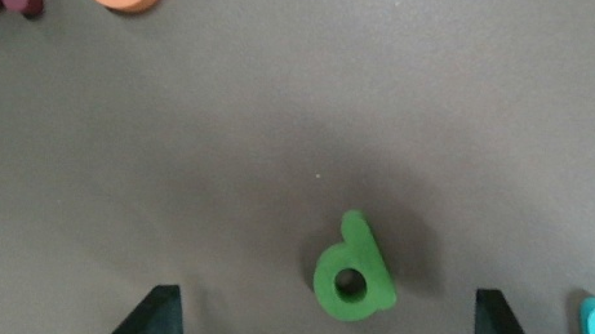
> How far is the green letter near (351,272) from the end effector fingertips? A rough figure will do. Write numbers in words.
Eleven millimetres
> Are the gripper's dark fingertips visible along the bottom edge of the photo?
Yes, two dark fingertips are visible at the bottom edge.
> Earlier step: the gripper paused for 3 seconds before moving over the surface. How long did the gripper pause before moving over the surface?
3 seconds
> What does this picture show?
It shows a robot gripper's view of a grey surface with a green letter-shaped piece near the fingertips and parts of other colourful items at the edges.
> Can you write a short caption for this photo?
A small green letter rests on a plain grey surface between a gripper's fingertips.
